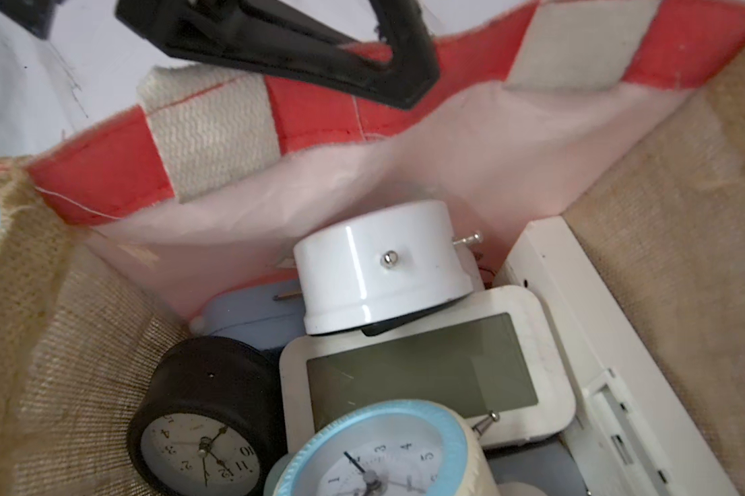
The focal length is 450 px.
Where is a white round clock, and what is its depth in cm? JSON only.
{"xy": [383, 268], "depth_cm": 19.3}
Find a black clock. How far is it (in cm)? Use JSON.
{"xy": [205, 445], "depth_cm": 23.9}
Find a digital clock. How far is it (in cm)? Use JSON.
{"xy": [424, 371], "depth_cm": 22.4}
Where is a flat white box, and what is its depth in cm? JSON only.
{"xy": [627, 398], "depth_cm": 19.9}
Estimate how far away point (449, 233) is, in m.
0.21
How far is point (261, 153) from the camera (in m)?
0.15
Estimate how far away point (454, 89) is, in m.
0.16
